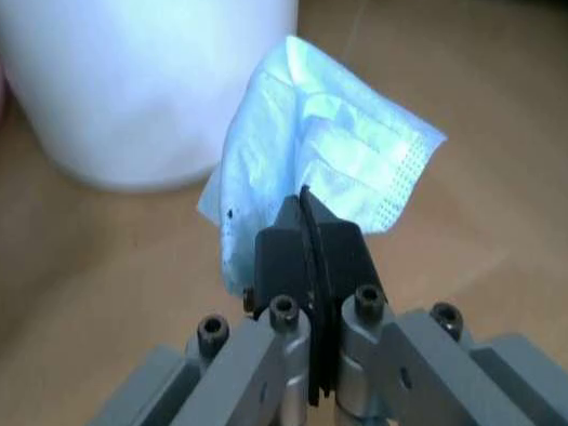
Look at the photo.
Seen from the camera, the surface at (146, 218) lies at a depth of 355 millimeters.
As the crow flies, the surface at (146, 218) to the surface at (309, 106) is 252 millimeters.
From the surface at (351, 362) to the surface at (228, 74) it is 277 millimeters.
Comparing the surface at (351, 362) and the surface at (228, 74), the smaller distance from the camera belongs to the surface at (351, 362).
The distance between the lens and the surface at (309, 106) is 159 millimeters.
